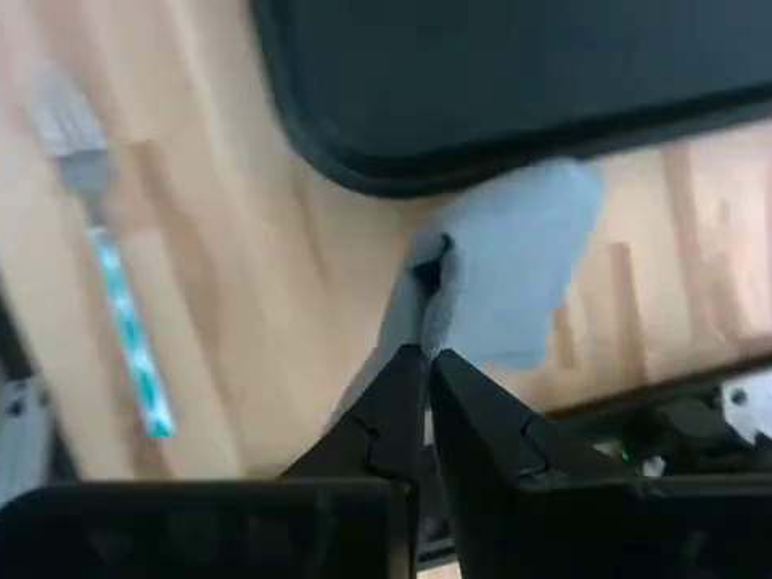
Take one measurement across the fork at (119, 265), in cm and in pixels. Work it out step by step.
Actual size ≈ 18.7 cm
Endpoints: (49, 74), (165, 390)
Size in the image = √((165 - 49)² + (390 - 74)²) = 337 px
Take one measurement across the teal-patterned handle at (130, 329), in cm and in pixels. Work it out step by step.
Actual size ≈ 13.1 cm
Endpoints: (97, 227), (164, 435)
Size in the image = √((164 - 97)² + (435 - 227)²) = 219 px
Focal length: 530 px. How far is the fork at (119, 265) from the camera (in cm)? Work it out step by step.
Distance = focal length × actual size / size in the image = 530 × 18.7 / 337 = 29.4 cm
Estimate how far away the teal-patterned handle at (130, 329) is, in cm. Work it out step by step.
Distance = focal length × actual size / size in the image = 530 × 13.1 / 219 = 31.7 cm
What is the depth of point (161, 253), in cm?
30.2
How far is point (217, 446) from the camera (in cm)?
33.0
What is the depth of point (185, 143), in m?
0.29
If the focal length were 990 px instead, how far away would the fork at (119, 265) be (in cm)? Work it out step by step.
Distance = focal length × actual size / size in the image = 990 × 18.7 / 337 = 54.9 cm
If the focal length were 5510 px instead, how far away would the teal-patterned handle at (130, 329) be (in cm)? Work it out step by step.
Distance = focal length × actual size / size in the image = 5510 × 13.1 / 219 = 329.6 cm
